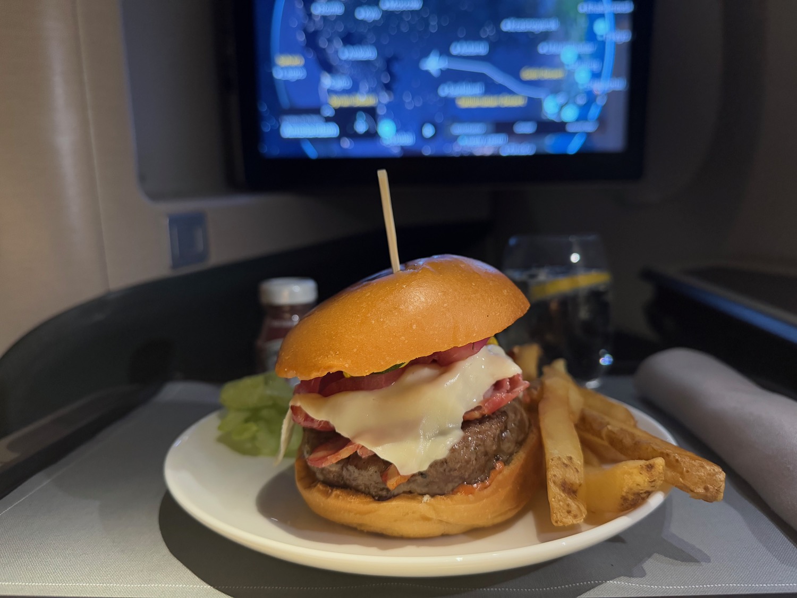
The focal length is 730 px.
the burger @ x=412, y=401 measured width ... 4.4 inches
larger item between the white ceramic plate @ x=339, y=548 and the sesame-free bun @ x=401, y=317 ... the white ceramic plate
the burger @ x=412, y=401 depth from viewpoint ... 12.0 inches
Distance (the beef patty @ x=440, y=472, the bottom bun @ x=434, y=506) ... 0.5 inches
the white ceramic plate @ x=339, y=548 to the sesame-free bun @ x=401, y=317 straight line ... 3.7 inches
